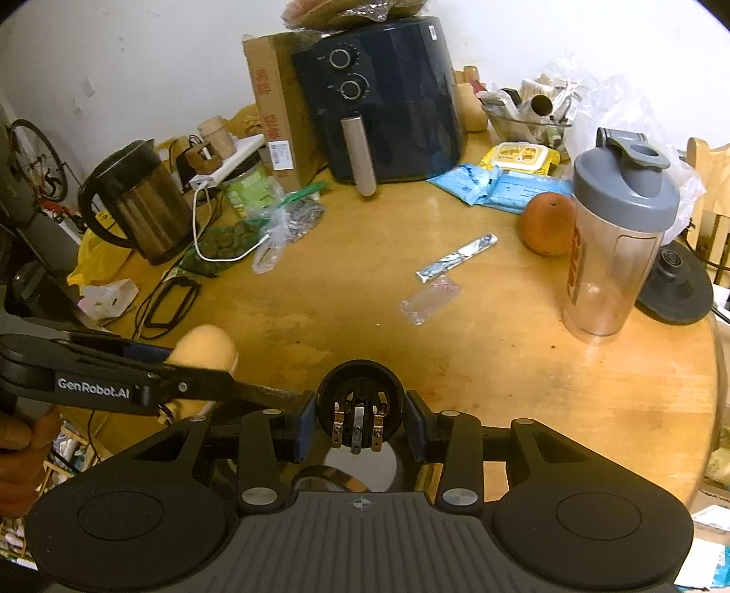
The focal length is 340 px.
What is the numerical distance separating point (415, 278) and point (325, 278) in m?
0.12

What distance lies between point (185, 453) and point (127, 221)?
72.3 cm

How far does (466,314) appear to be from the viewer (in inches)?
13.97

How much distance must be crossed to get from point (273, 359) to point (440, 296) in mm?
205

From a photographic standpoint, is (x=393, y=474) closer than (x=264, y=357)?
Yes

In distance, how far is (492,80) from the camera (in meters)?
0.60

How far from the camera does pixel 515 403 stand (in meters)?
0.28

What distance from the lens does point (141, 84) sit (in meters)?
0.91

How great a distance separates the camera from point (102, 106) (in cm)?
101.9

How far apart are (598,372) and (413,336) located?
0.20 meters

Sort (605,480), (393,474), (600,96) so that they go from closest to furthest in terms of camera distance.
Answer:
(605,480) < (393,474) < (600,96)

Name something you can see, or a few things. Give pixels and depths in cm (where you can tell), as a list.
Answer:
- shaker bottle (616, 246): 19.7 cm
- clear packet (429, 299)
- foil stick (456, 258): 40.0 cm
- air fryer (388, 100): 44.4 cm

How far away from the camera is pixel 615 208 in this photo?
0.564 feet

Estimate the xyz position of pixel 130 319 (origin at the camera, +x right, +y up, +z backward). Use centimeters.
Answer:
(-44.4, -0.4, -55.4)

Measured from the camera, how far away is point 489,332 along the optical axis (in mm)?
332

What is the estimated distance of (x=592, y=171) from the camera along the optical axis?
184 mm

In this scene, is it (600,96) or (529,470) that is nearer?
(529,470)

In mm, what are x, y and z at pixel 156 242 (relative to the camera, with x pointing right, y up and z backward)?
(-444, 161, -638)
